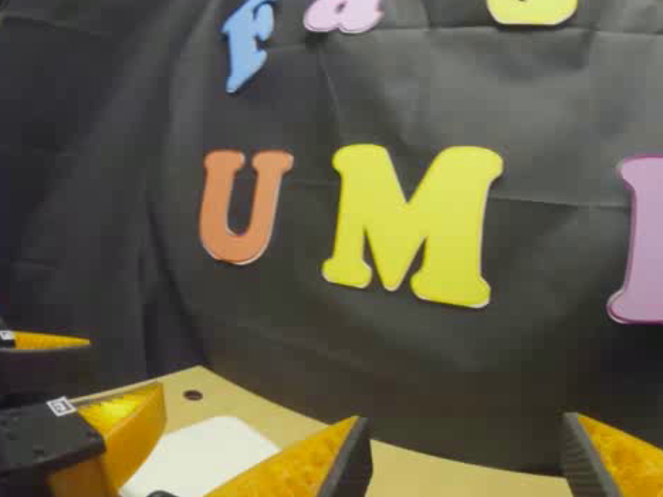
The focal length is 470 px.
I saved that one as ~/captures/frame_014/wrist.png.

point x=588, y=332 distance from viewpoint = 0.65 metres
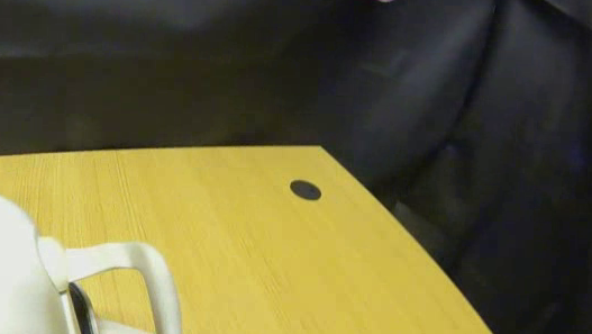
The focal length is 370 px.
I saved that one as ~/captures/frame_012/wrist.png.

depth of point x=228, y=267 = 0.37 metres
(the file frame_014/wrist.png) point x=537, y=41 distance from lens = 0.69 metres
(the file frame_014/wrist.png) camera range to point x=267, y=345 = 1.04 metres
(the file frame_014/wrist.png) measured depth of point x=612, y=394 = 0.63 metres
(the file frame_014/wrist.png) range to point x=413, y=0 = 0.83 metres
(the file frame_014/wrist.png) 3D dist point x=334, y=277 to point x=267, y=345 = 0.27 metres
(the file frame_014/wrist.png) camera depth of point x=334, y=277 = 0.91 metres
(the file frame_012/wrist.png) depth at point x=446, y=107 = 0.72 metres
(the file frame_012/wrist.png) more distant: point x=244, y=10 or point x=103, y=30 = Point x=244, y=10
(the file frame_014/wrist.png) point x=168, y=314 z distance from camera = 1.27 metres
